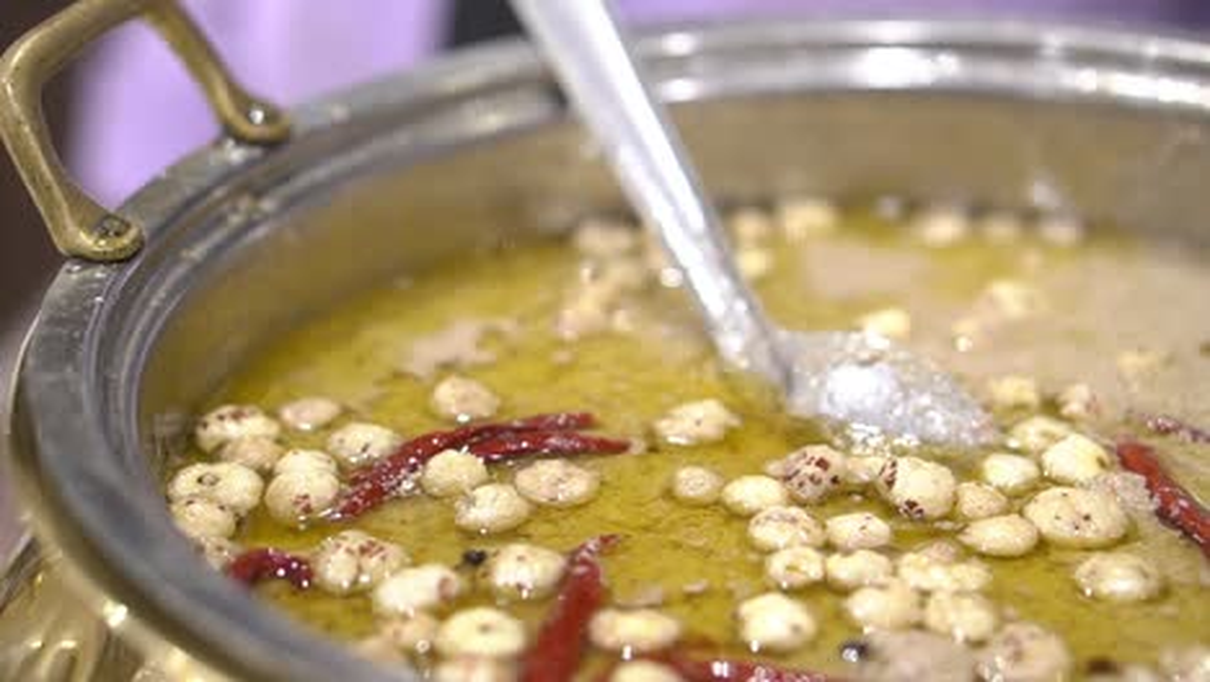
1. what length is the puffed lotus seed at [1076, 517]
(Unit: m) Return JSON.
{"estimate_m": 0.019}
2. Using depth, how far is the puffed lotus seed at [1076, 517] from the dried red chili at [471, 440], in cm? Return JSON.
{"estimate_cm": 11.2}
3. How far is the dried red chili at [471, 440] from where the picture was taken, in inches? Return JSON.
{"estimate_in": 19.4}
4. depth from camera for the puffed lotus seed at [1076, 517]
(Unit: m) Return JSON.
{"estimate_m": 0.468}
